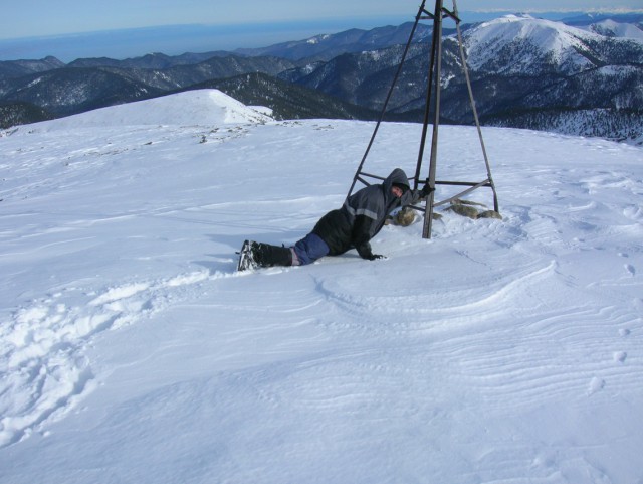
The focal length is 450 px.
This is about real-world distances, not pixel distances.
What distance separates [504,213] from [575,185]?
2.99 metres

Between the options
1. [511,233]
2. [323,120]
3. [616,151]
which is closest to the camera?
[511,233]

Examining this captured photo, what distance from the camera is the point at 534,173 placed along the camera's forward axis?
34.6 feet

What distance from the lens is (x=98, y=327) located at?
4.15 meters

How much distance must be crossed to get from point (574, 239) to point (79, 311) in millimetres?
6065

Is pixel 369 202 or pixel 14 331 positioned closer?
pixel 14 331

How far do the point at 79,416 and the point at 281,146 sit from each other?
14432 millimetres

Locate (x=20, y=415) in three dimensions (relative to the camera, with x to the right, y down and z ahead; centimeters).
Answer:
(-199, 114, 299)

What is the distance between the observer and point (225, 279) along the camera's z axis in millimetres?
5242

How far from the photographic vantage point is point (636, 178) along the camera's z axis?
389 inches

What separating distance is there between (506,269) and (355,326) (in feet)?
7.33

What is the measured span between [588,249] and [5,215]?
1120 centimetres

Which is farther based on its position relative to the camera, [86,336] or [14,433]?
[86,336]

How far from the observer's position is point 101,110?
48.6m

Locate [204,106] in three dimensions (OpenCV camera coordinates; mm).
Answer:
(-12371, -14336, 47812)

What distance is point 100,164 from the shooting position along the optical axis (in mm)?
16516

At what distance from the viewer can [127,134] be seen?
23.6m

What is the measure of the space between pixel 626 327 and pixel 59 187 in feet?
48.4

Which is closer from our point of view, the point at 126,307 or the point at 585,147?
the point at 126,307

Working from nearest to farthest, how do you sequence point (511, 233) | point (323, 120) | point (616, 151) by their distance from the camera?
1. point (511, 233)
2. point (616, 151)
3. point (323, 120)

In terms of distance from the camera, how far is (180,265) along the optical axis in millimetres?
5547

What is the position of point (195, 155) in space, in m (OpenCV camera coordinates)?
(-4.56, -3.12, 16.34)

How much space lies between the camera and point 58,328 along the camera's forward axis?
4043 millimetres
